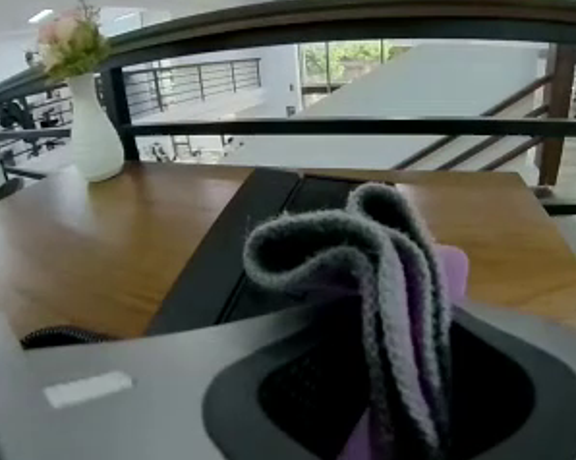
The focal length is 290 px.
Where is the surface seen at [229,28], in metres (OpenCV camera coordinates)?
(-0.173, -0.458, 0.627)

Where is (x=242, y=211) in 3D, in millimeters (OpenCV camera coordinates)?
(-40, -15, 272)

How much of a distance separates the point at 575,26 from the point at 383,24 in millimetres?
439

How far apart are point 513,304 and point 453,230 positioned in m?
0.14

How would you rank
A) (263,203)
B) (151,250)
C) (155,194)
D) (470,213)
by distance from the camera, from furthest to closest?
(155,194) > (151,250) > (470,213) > (263,203)

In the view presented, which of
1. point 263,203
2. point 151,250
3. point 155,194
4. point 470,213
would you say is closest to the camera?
point 263,203

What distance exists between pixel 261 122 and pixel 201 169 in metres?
0.19

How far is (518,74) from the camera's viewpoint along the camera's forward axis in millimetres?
1473

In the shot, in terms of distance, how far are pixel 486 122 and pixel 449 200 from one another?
0.30 meters

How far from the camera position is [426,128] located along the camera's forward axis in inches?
23.69

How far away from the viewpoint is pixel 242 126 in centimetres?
78.4

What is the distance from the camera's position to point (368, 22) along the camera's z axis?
1.677 feet

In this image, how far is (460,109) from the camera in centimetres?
163.0

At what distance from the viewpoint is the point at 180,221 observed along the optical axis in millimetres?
522

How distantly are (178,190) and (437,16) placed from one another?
2.134 ft

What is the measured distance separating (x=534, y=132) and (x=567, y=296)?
51.5 centimetres

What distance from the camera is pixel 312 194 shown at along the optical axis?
25.6cm

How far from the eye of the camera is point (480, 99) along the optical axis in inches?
62.07

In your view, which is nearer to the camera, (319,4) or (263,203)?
(263,203)

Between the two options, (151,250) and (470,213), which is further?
(151,250)

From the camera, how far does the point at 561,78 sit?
1.28 metres

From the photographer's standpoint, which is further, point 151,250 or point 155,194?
point 155,194

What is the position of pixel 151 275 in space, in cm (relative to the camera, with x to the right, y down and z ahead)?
(-17.7, 6.2, 40.8)
